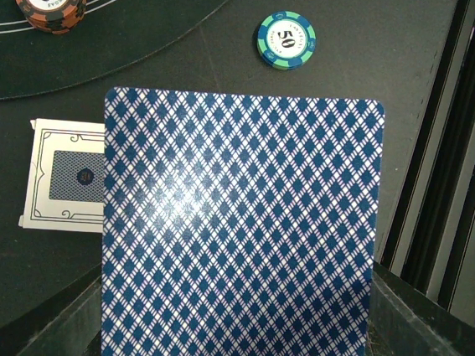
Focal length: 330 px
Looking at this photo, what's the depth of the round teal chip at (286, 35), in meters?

0.223

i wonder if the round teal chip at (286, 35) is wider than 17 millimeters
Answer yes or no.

Yes

